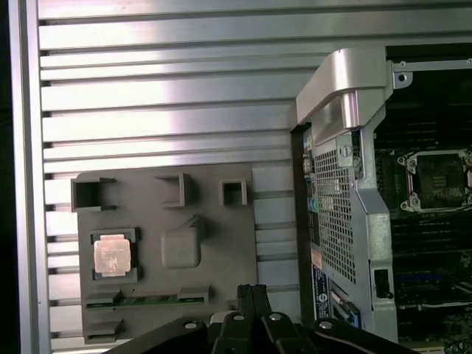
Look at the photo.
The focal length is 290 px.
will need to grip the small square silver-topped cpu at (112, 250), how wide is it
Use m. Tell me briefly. Best guess: 0.044 meters.
